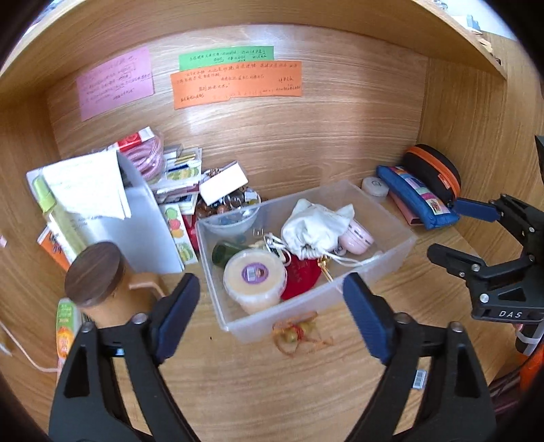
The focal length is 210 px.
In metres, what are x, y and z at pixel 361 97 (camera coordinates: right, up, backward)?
(0.171, 0.234, -0.323)

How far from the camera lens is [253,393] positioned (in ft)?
0.54

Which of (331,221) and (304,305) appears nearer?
(304,305)

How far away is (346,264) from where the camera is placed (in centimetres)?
29.4

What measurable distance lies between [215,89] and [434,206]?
431 mm

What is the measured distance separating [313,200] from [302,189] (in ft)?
0.31

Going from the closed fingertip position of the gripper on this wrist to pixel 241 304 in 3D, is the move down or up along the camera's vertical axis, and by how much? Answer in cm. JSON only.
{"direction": "down", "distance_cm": 5.1}

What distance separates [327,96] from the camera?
0.31 m

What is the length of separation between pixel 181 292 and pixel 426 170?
452 millimetres

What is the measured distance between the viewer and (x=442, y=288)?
0.24m

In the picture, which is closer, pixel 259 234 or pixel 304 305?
pixel 304 305

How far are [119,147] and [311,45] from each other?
0.33 m

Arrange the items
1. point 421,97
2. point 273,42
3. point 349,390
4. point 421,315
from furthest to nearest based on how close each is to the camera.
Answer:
point 421,97 > point 273,42 > point 421,315 > point 349,390

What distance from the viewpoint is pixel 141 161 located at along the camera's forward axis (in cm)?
22.4

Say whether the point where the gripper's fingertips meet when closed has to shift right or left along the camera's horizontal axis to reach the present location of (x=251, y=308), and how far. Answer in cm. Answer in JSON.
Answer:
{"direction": "left", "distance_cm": 2.0}

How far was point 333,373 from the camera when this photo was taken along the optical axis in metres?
0.18

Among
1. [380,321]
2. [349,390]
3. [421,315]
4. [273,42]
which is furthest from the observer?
[273,42]

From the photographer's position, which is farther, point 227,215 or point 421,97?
point 421,97

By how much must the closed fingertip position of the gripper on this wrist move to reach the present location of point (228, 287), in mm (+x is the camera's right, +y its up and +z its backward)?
(-43, -34, -72)

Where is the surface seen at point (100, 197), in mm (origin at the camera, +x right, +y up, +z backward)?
(-174, 23, -158)

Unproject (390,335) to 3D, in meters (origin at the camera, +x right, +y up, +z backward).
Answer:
(0.044, -0.043, -0.060)

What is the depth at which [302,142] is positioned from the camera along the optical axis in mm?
361

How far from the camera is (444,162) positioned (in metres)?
0.30

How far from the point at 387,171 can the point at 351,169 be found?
8.2cm

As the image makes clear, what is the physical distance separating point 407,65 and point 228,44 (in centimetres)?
36.4

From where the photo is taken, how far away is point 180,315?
3.20 inches

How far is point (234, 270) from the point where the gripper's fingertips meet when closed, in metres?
0.10
